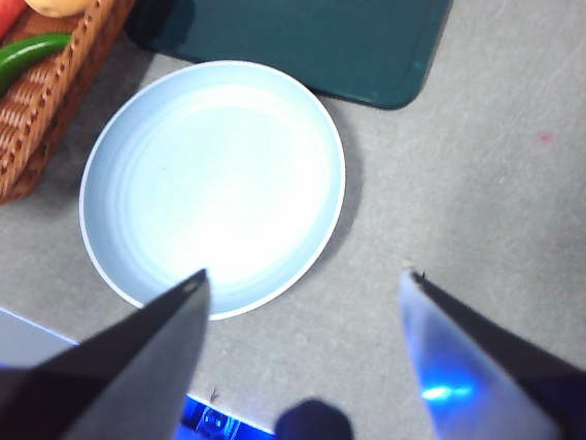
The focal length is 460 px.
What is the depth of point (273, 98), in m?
0.371
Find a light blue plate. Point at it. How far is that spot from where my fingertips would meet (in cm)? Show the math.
Where the fingertips would meet: at (309, 302), depth ≈ 12.3 cm
Light blue plate: at (213, 185), depth ≈ 35.8 cm
Forward = object depth - fingertip depth = 35.8 - 12.3 = 23.5 cm
Right of the fingertips ≈ -7.2 cm
Down from the fingertips ≈ -3.4 cm
Distance = √(forward² + right² + down²) = √(23.5² + (-7.2)² + (-3.4)²) = 24.8 cm
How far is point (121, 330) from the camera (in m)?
0.092
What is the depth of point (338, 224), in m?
0.336
